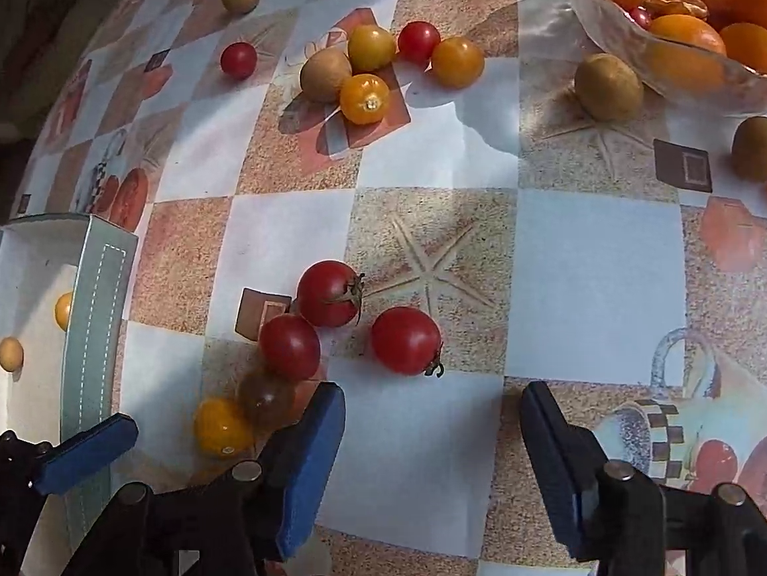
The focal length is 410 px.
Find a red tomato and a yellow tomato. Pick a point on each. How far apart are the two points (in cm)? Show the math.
Red tomato: at (406, 338), depth ~ 12.3 cm
Yellow tomato: at (365, 95), depth ~ 14.7 cm
Gap in the image plane ~ 9.3 cm
Depth gap = 14.7 - 12.3 = 2.4 cm
Distance = sqrt(gap in the image plane**2 + depth gap**2) = sqrt(9.3**2 + 2.4**2) = 9.6 cm
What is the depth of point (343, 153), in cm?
16.3
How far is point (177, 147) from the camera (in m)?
0.192
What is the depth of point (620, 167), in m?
0.137
